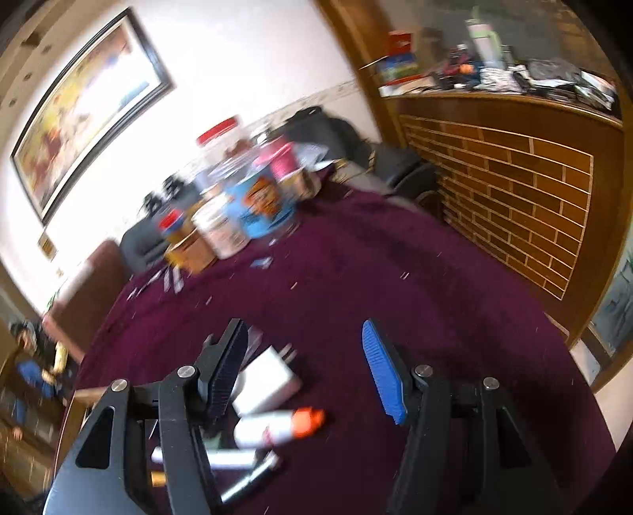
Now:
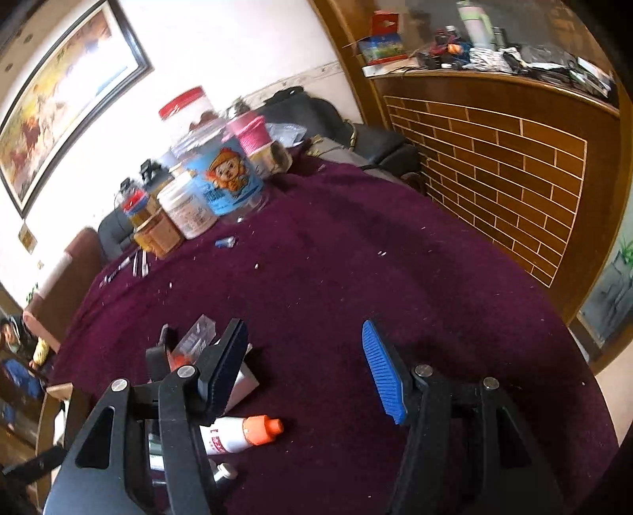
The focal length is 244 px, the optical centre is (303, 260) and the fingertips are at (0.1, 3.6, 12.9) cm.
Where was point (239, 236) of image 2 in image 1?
[274, 258]
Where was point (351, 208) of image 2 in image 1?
[377, 235]
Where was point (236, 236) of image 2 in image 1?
[271, 257]
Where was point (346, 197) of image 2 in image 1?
[372, 226]
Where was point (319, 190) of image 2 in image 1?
[347, 217]
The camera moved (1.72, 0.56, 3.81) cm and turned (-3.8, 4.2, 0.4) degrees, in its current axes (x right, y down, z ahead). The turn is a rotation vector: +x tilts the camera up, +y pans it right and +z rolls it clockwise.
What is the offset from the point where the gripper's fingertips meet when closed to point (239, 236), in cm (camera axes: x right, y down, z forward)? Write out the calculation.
In image 1: (274, 258)
Lens distortion: too large to triangulate
Estimated depth ≈ 34.9 cm
Right of the camera ≈ -9.5 cm
Down from the camera ≈ -3.4 cm
Offset = (right, down, depth) − fingertips = (-9.5, -3.4, 34.9) − (0.1, 3.6, 12.9) = (-9.6, -7.0, 22.0) cm
Is that point where the fingertips would close? no
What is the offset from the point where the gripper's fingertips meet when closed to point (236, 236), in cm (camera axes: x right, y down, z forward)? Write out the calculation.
In image 1: (271, 257)
Lens distortion: too large to triangulate
Estimated depth ≈ 35.2 cm
Right of the camera ≈ -10.0 cm
Down from the camera ≈ -3.5 cm
Offset = (right, down, depth) − fingertips = (-10.0, -3.5, 35.2) − (0.1, 3.6, 12.9) = (-10.1, -7.1, 22.3) cm
Is that point where the fingertips would close? no
